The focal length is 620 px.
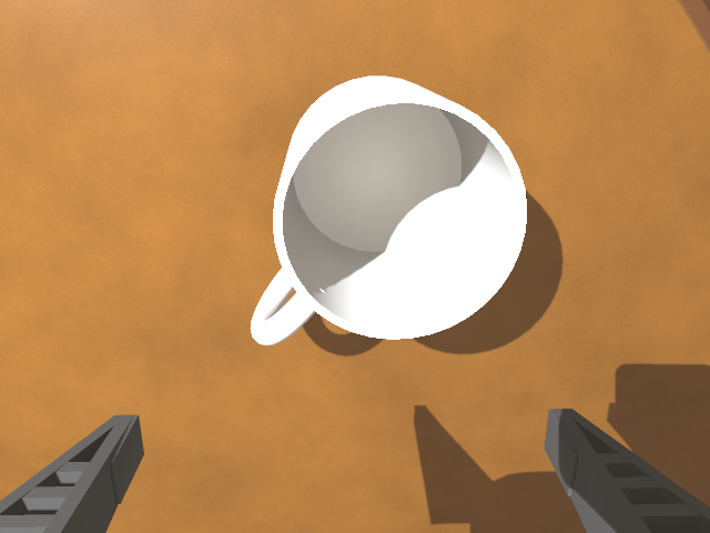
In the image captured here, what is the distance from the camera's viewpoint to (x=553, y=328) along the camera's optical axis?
0.318 metres

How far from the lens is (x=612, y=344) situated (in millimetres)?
323

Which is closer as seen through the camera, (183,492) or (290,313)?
(290,313)

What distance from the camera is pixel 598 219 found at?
0.299 m

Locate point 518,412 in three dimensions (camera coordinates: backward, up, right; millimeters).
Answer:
(-335, -79, 88)

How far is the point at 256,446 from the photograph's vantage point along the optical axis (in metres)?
0.333

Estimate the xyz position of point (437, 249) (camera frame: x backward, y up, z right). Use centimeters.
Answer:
(-27.0, 0.7, 3.6)

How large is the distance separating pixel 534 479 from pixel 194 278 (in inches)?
8.61

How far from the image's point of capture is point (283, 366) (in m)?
0.317

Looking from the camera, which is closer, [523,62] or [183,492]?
[523,62]

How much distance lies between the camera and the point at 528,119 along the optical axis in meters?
0.280

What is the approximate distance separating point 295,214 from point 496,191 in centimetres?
8.2

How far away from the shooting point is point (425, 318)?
0.221 meters

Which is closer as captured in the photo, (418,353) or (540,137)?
(540,137)

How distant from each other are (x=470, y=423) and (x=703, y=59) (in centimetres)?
20.9

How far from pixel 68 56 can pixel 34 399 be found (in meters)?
0.171

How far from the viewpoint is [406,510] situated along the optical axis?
35.4 cm
